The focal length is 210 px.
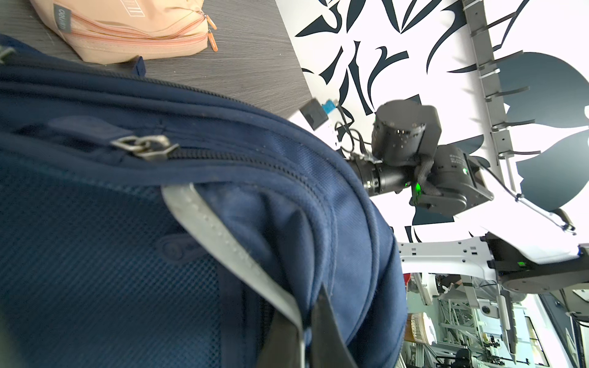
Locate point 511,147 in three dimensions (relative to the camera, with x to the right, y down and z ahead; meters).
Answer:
(0.561, -0.070, 0.548)

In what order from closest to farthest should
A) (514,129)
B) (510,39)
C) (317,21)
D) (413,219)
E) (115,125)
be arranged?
(115,125), (510,39), (514,129), (317,21), (413,219)

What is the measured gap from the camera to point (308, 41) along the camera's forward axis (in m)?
0.707

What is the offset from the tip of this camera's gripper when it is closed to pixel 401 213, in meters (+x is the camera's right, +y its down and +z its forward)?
(0.391, 0.084, 0.704)

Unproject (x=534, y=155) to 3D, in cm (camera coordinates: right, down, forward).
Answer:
(62.1, -5.0, 54.6)

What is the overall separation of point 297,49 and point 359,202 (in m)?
0.769

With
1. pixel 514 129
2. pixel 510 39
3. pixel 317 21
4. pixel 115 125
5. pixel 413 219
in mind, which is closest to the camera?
pixel 115 125

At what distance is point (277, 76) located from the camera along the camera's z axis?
1.843 feet

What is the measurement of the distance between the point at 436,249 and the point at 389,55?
20.43 inches

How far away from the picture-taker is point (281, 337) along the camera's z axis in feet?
0.199

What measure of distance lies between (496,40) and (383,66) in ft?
0.850

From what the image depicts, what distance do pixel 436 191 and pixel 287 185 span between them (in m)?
0.236

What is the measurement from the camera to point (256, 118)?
87mm

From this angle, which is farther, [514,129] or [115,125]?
[514,129]

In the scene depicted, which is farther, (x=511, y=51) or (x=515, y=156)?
(x=515, y=156)

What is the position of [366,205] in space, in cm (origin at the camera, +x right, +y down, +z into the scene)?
(3.2, 1.3, 10.0)

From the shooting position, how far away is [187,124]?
8.1 cm

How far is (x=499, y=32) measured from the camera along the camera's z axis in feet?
1.601

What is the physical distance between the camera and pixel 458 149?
10.33 inches

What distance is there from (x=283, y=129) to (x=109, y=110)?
66 mm

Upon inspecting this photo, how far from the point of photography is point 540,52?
18.58 inches

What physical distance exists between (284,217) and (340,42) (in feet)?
2.398

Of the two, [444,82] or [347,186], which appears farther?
[444,82]

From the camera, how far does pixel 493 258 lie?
35.5 centimetres

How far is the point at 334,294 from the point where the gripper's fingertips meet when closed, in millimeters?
16

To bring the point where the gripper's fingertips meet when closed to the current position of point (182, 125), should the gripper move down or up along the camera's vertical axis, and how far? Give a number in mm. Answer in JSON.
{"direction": "up", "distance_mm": 69}

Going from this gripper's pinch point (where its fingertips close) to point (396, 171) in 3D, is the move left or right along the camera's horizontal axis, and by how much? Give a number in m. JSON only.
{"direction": "right", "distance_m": 0.122}
